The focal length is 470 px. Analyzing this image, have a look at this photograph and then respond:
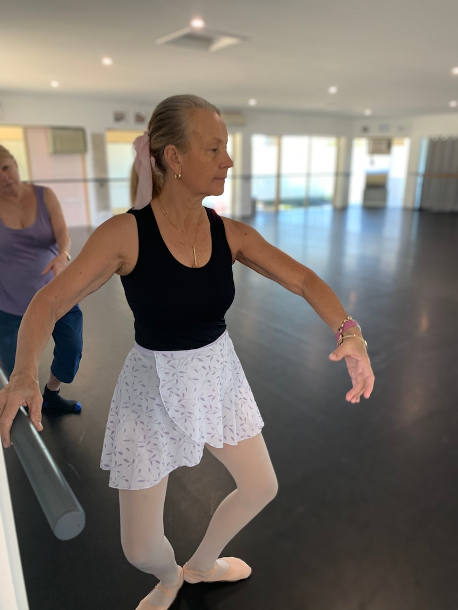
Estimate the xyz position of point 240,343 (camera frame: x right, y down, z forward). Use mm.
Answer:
(96, 307, 3768)

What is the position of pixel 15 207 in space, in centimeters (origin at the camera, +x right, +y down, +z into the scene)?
(-52, -24, 114)

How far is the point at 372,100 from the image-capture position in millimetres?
9945

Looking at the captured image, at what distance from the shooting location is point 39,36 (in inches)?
183

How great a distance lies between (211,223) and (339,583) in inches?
53.8

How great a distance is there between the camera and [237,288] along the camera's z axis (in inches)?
210

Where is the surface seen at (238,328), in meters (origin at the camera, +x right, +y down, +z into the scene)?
(0.09, 0.20, 4.10)

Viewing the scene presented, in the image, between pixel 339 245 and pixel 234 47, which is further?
pixel 339 245

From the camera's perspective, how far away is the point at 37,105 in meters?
8.68

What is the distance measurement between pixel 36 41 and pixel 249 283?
341 cm

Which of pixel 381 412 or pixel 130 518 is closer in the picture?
pixel 130 518

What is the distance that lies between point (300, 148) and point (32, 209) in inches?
531

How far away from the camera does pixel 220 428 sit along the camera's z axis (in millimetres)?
1256

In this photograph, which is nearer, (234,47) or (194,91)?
(234,47)

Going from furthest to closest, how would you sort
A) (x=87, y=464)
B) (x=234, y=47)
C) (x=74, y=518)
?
(x=234, y=47)
(x=87, y=464)
(x=74, y=518)

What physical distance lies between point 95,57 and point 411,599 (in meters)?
5.99

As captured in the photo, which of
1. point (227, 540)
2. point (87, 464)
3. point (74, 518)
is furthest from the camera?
point (87, 464)

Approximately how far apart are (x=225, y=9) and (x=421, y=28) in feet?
6.20

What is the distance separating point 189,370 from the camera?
1189mm

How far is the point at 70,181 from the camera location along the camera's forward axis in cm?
955

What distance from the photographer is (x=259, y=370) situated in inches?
130

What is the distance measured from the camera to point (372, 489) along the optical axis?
2158 mm

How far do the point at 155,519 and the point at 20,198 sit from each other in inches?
34.8
